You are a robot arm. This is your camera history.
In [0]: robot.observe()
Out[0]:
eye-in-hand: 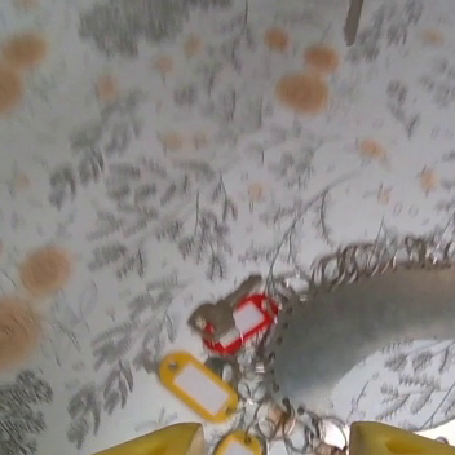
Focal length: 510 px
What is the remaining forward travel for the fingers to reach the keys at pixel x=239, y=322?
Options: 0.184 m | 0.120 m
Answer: 0.184 m
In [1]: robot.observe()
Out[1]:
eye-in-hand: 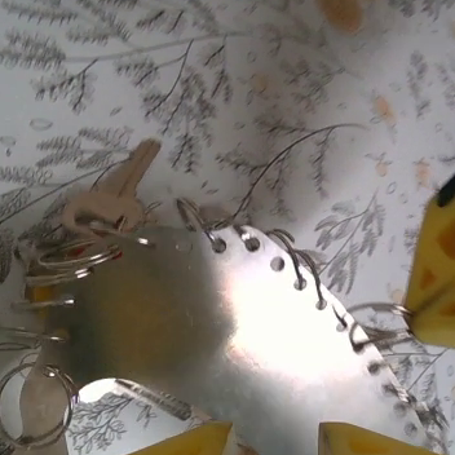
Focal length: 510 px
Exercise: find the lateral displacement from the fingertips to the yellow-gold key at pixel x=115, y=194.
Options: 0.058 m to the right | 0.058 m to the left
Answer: 0.058 m to the left
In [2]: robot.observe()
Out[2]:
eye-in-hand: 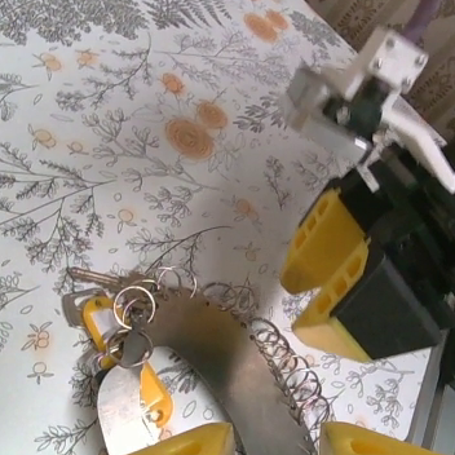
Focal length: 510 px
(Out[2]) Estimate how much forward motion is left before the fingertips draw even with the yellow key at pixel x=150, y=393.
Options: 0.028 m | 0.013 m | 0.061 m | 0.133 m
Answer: 0.133 m
